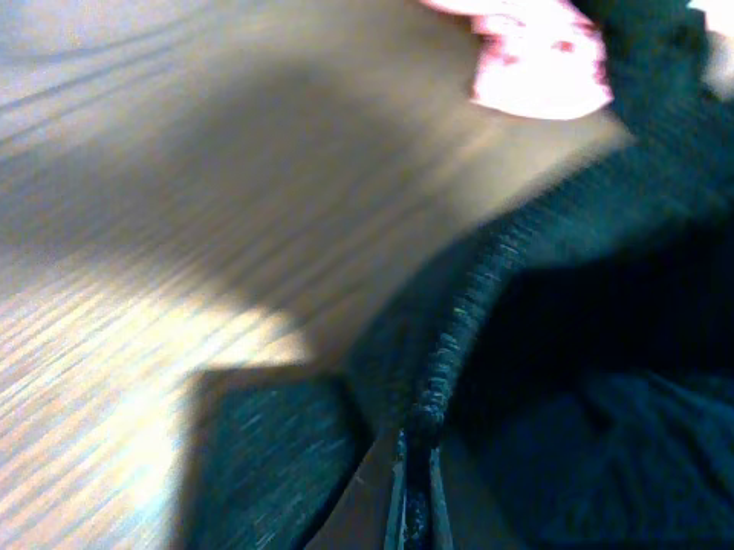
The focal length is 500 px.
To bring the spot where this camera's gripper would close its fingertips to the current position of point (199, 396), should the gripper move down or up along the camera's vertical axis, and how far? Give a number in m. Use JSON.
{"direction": "down", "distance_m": 0.035}

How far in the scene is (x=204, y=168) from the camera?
323mm

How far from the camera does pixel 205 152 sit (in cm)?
32.6

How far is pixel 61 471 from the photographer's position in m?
0.26

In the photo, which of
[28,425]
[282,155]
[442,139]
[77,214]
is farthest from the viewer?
[442,139]

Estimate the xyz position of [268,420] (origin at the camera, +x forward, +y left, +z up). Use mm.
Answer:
(295, 57, -85)

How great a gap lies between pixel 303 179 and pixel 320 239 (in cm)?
4.3

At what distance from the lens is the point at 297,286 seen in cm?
32.5

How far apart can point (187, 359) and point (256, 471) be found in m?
0.07

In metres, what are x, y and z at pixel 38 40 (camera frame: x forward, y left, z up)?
(0.307, 0.193, 0.139)

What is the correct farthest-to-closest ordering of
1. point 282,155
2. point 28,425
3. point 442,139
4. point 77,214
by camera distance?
point 442,139
point 282,155
point 77,214
point 28,425

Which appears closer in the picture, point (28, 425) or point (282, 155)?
point (28, 425)

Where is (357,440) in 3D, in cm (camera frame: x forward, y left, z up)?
(30.1, 0.5, -10.0)

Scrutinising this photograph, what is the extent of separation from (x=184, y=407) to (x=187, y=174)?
0.14 metres

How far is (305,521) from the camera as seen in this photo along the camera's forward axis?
11.09 inches

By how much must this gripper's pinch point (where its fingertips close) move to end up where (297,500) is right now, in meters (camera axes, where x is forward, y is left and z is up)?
(0.189, 0.046, -0.094)

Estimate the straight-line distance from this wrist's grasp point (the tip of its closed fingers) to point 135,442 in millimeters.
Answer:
228

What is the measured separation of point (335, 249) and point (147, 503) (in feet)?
0.59

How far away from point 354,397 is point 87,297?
0.16m

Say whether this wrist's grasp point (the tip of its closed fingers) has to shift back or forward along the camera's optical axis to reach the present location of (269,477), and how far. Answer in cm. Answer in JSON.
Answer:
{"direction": "forward", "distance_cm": 19.0}

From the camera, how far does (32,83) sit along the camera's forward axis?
30.1 centimetres

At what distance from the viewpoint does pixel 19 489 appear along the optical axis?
0.25 meters

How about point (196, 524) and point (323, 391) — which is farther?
point (323, 391)

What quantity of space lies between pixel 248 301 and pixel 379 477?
0.830ft

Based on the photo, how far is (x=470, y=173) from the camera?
1.299 ft

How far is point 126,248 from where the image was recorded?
29.6cm

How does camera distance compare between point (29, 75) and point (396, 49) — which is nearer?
point (29, 75)
